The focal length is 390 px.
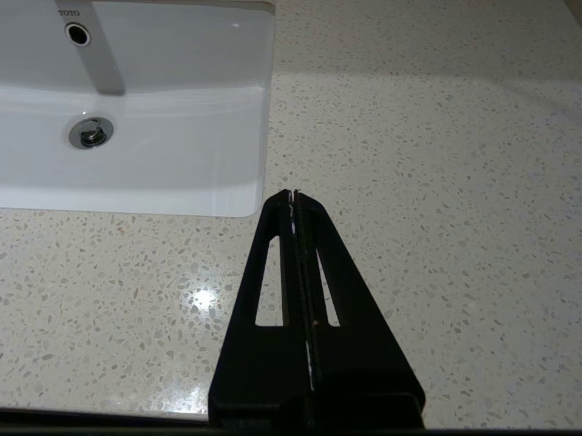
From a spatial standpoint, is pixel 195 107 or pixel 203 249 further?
pixel 195 107

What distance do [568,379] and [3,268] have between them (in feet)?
1.203

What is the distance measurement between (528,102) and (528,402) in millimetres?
278

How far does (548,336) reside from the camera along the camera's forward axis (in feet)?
0.824

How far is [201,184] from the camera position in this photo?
1.130ft

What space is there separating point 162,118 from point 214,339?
0.841 ft

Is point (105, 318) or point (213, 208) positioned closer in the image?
point (105, 318)

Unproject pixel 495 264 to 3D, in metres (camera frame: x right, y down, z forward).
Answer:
(0.141, 0.032, 0.280)

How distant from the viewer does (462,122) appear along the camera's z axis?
36.3 centimetres

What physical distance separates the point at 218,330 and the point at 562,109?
0.370m

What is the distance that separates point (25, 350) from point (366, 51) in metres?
0.406

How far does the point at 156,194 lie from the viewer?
336 millimetres

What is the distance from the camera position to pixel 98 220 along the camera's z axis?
0.284 metres

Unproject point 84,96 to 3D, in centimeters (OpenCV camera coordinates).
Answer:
(-25.0, -14.7, 45.4)

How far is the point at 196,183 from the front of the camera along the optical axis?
1.132ft

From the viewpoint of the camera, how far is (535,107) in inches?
14.93

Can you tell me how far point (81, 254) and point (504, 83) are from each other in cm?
41.2

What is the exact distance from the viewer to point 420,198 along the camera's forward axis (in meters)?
0.310

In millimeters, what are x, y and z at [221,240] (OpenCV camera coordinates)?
(-50, 16, 277)

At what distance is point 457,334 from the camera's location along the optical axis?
0.249m
